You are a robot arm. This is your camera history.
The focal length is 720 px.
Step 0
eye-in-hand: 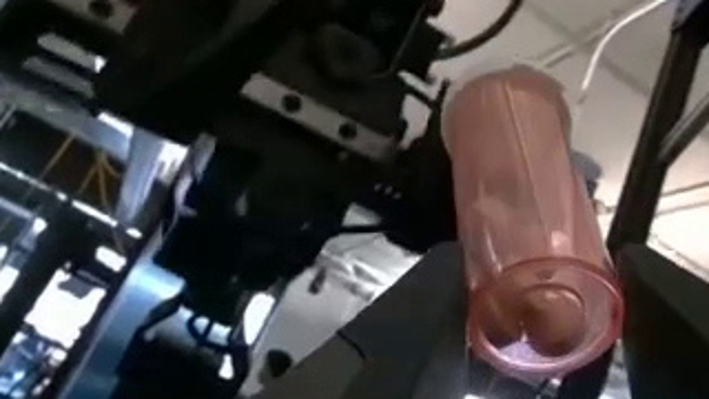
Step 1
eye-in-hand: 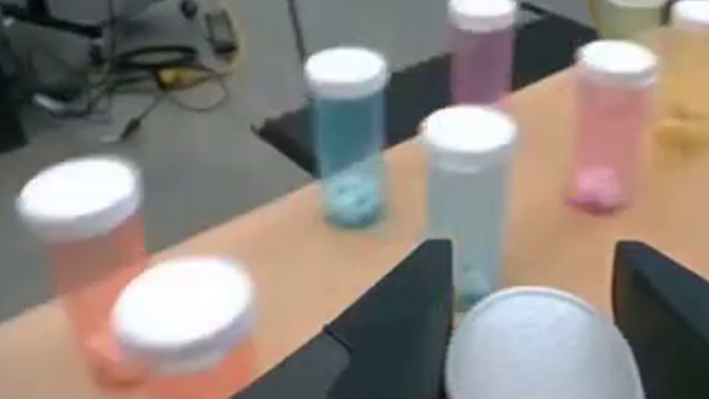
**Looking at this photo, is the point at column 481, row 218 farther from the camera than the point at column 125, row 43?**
no

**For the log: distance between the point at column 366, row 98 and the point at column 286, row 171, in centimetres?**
approximately 182.6 centimeters

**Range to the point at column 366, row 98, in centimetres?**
approximately 24.0 centimeters

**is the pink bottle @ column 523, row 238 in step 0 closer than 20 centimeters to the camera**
yes

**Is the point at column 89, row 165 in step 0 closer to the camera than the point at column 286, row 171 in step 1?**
no

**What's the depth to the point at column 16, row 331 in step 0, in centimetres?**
approximately 113.1 centimeters

